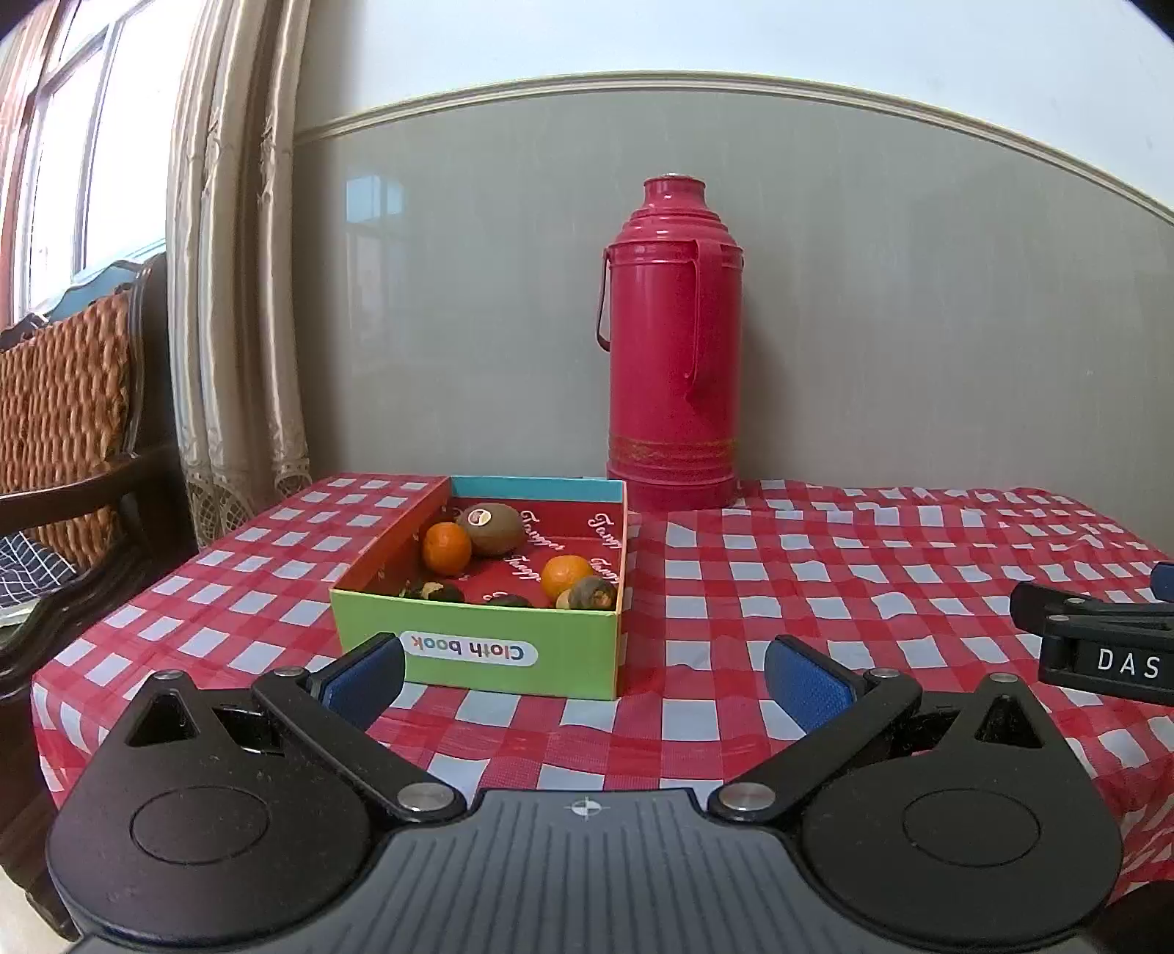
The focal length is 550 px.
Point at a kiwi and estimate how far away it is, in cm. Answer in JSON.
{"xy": [495, 528], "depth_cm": 45.2}
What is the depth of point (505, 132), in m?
0.610
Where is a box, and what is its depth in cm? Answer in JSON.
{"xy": [470, 643], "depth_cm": 28.5}
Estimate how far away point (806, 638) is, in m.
0.344
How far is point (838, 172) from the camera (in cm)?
56.6
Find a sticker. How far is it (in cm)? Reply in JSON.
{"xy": [417, 643], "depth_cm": 28.9}
